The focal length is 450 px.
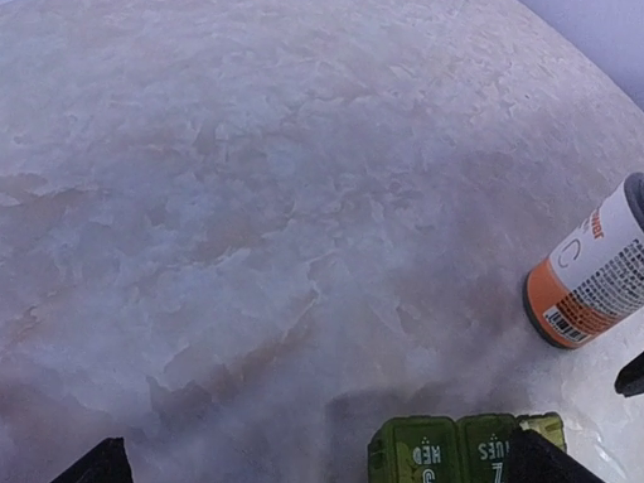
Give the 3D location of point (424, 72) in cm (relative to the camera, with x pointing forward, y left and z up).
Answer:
(32.5, -8.0, 13.1)

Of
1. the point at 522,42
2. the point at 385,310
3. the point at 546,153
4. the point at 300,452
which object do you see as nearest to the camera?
the point at 300,452

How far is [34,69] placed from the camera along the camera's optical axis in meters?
0.217

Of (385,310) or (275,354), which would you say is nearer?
(275,354)

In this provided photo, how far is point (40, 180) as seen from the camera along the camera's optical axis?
180 mm

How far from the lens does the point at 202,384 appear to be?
0.155 meters

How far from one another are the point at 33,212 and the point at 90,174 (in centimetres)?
3.3

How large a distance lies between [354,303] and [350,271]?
16 mm

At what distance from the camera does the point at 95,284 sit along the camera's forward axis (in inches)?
6.41

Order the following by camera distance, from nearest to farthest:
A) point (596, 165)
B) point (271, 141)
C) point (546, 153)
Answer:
point (271, 141) < point (546, 153) < point (596, 165)

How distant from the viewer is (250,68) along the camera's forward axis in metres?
0.265

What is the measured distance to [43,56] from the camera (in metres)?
0.227

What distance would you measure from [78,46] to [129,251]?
163 mm

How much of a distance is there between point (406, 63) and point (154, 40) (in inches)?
7.37

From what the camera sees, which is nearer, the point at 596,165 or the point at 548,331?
the point at 548,331

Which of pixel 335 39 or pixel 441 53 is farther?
pixel 441 53

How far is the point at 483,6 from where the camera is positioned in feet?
1.561

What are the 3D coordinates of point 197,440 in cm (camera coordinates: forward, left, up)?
(14.3, 4.4, -7.0)

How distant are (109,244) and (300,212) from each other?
0.090 m

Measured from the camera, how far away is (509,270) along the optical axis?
232 millimetres

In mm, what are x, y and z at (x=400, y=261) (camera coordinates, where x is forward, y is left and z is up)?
(213, -38, -10)

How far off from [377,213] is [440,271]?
43 millimetres

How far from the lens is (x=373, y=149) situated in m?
0.253
